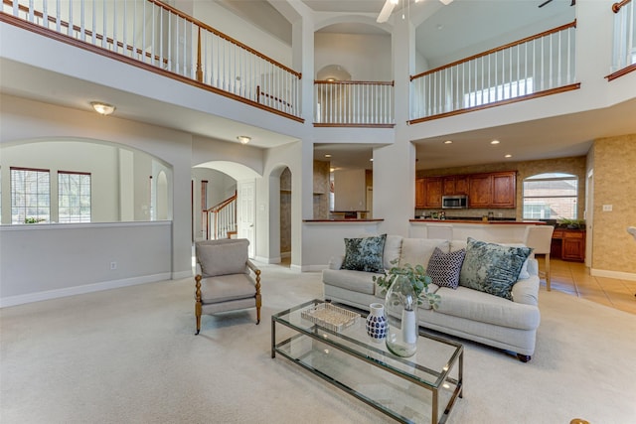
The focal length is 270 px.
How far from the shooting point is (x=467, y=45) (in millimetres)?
6855

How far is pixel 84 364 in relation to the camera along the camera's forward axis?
7.25 ft

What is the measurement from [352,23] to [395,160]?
352 cm

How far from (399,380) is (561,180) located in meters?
7.73

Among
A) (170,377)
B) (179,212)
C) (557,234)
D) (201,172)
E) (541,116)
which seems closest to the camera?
(170,377)

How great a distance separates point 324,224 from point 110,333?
11.9ft

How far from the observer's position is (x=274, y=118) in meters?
4.88

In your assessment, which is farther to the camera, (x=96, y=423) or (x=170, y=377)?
(x=170, y=377)

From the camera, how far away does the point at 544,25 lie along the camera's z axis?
6.01m

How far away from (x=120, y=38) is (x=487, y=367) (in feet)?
26.2

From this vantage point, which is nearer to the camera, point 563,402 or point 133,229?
point 563,402

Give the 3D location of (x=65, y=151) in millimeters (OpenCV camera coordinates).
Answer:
(-6843, -1640, 7418)

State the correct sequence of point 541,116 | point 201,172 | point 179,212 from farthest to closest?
point 201,172, point 179,212, point 541,116

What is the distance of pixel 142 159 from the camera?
7633 millimetres

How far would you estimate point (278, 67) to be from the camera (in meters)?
5.02

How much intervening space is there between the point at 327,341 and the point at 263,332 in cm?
107

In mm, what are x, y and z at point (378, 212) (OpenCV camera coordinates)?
(1280, 0, 5836)

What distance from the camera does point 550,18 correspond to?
582 centimetres

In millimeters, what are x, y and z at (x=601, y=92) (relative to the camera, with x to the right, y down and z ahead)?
(3602, -1514, 3480)

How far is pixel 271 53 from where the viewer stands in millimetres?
7156

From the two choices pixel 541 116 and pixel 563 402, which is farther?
pixel 541 116

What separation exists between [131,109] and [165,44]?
1.69 m

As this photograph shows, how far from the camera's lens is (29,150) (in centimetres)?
690
